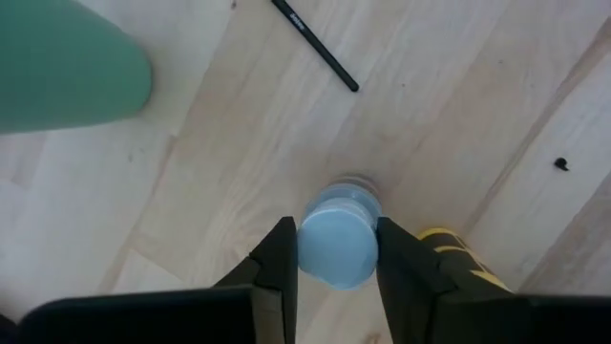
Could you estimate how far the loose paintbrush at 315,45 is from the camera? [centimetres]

Approximately 18.0 centimetres

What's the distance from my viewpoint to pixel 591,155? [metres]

Approximately 0.167 metres

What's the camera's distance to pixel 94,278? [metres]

Approximately 0.238 metres

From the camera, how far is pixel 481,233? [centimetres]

Approximately 18.3 centimetres

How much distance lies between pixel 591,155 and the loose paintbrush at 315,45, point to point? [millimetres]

Approximately 164 millimetres

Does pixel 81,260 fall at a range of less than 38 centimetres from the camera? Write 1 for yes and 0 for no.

1

